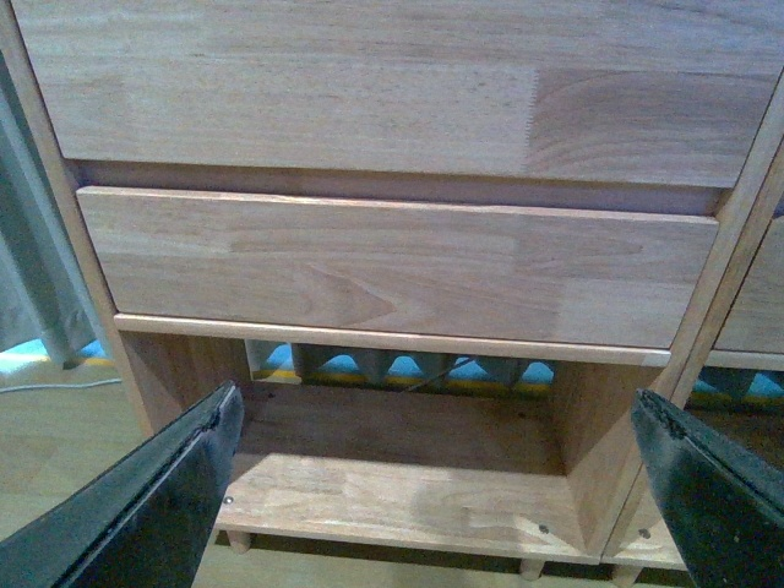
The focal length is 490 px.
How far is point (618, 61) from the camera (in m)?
0.329
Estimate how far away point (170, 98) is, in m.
0.372
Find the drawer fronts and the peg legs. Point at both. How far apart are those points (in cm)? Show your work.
Drawer fronts: pixel (392, 262), depth ≈ 43.0 cm
Peg legs: pixel (239, 539), depth ≈ 73.8 cm
Offset in the image plane ≈ 45.9 cm
Depth offset = 73.8 − 43.0 = 30.8 cm
Straight-line distance = √(offset in the image plane² + depth offset²) = √(45.9² + 30.8²) = 55.3 cm
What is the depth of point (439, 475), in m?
0.754
